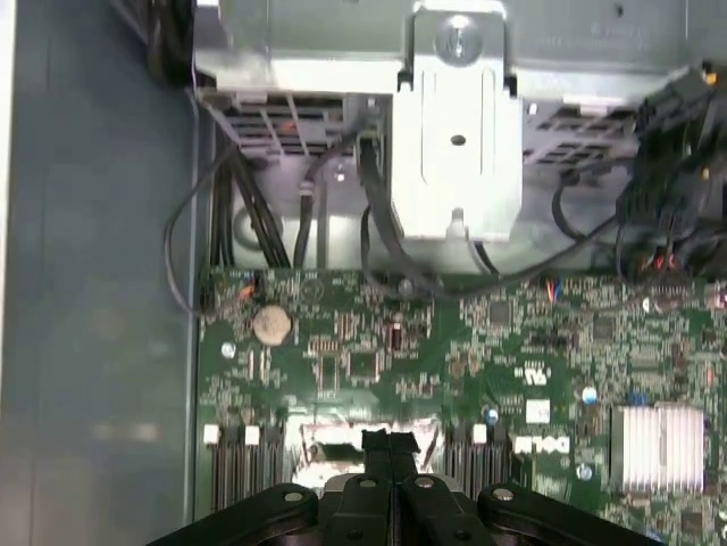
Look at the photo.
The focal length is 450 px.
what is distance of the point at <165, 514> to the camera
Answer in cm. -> Approximately 20.9 cm
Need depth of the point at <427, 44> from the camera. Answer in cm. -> Approximately 16.5 cm
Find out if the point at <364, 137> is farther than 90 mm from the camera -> Yes
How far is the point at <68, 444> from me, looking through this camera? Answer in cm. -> Approximately 13.1 cm
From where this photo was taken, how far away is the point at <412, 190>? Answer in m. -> Approximately 0.163 m
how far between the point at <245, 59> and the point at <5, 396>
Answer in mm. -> Approximately 130 mm
